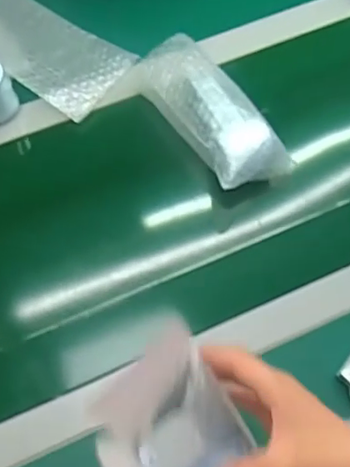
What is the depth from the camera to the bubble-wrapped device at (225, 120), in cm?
63.3
